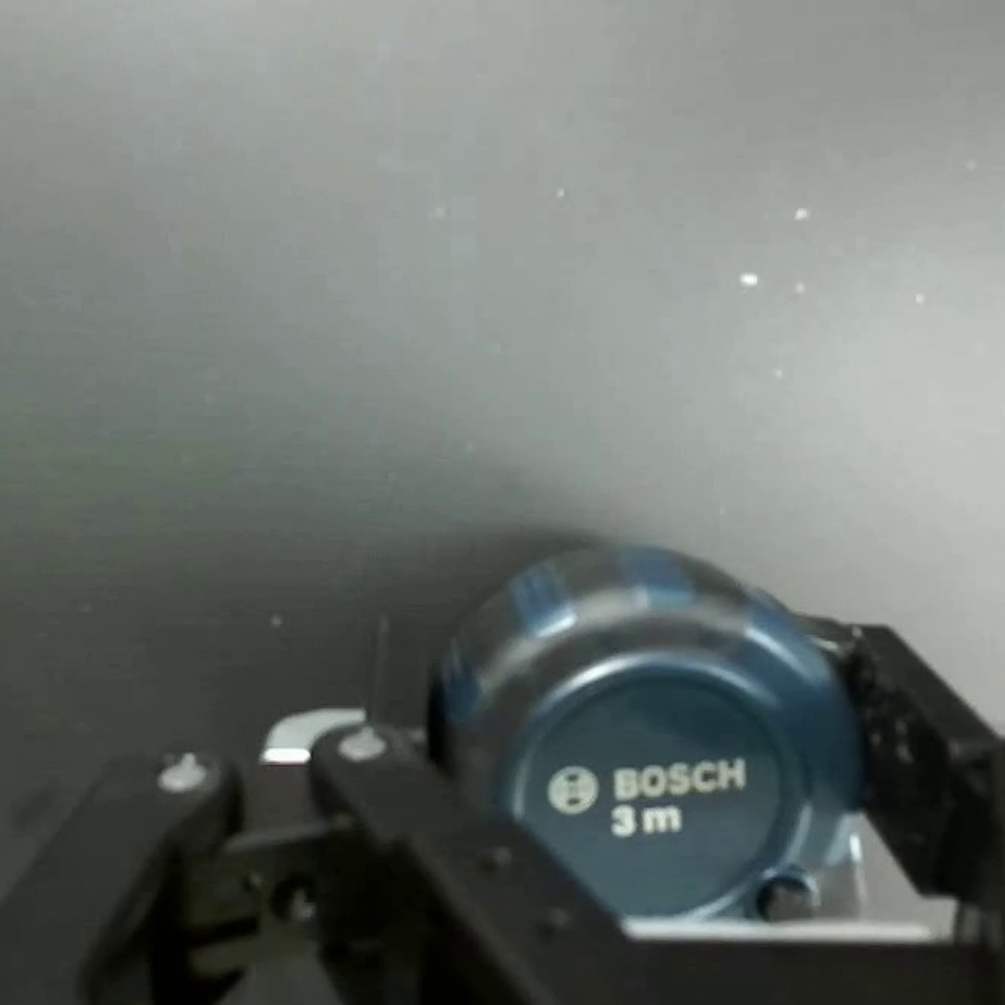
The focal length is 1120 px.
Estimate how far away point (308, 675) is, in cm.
19.0
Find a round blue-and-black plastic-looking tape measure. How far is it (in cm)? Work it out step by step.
Location: (641, 721)
Edge pixels: (492, 596), (830, 862)
Span in the image = √((830 - 492)² + (862 - 596)²) = 430 px
Physical span ≈ 5.9 cm
Distance from the camera = focal length · physical span / span in the image = 1120 · 5.9 / 430 = 15.4 cm
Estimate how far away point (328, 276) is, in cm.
18.1
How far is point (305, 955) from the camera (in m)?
0.12
